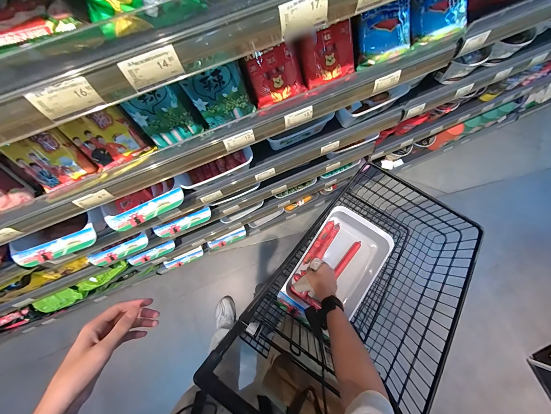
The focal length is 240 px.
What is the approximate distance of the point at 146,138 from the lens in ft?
1.547

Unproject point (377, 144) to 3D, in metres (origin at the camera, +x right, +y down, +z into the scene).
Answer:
(0.450, -0.275, 1.050)

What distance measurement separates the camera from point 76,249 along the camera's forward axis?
25.83 inches

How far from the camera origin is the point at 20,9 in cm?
24.0

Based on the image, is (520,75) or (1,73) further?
(520,75)

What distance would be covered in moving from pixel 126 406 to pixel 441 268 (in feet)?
5.754

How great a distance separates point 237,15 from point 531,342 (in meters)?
2.152

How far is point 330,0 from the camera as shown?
30.4cm

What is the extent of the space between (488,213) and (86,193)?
2.003 meters

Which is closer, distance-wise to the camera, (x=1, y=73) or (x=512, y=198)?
(x=1, y=73)

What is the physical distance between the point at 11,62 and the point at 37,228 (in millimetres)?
409

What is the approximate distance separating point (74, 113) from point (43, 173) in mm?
239

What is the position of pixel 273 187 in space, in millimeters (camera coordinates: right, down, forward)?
(-6, -77, 945)

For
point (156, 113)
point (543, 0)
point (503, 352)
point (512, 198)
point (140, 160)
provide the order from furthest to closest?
point (512, 198), point (503, 352), point (543, 0), point (140, 160), point (156, 113)

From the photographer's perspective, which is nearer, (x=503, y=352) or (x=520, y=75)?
(x=520, y=75)

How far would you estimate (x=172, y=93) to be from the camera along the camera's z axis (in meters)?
0.401

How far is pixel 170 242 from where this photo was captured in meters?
1.088

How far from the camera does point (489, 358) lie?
4.251 feet

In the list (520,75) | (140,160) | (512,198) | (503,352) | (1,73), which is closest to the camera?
(1,73)

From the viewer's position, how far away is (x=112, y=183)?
1.613 ft

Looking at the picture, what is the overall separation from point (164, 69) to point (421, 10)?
0.535m

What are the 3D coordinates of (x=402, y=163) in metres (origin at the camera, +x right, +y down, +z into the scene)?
(0.778, -0.266, 1.460)

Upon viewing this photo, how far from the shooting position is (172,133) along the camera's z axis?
0.454 m
